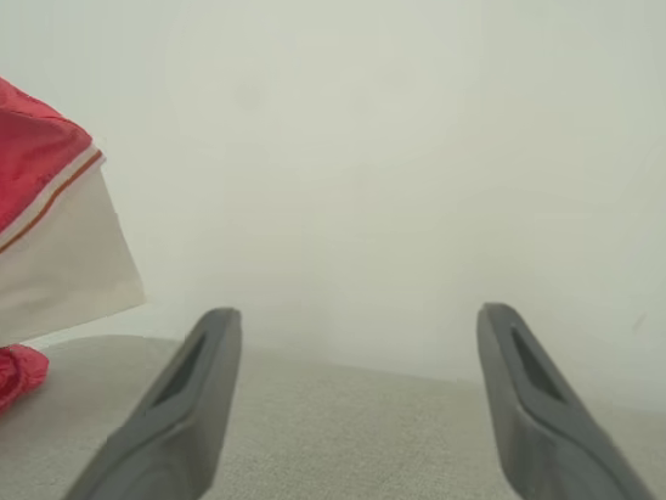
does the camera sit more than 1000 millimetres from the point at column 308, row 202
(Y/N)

N.

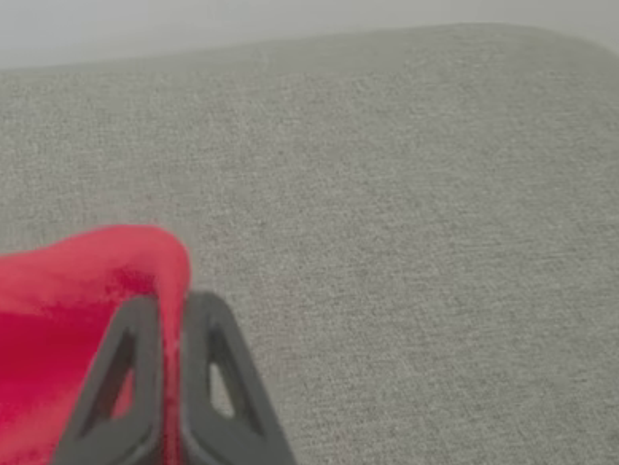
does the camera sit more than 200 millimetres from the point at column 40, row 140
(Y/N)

Y.

